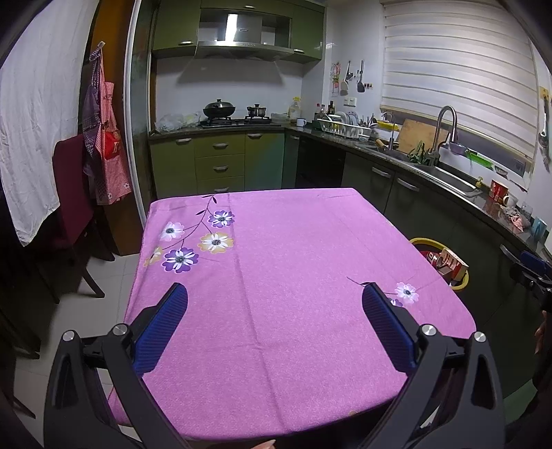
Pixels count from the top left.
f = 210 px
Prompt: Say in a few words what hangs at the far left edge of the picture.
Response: A white curtain

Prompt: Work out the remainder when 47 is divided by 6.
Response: The remainder when 47 is divided by 6 is 5.

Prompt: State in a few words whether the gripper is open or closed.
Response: It is open

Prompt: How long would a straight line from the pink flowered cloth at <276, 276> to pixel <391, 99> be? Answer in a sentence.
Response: Going straight from the pink flowered cloth at <276, 276> to pixel <391, 99> covers 1.850 m.

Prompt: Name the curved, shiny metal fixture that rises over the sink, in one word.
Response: Faucet

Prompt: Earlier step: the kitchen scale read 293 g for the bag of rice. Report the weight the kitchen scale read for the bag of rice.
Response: The kitchen scale read 293 g for the bag of rice.

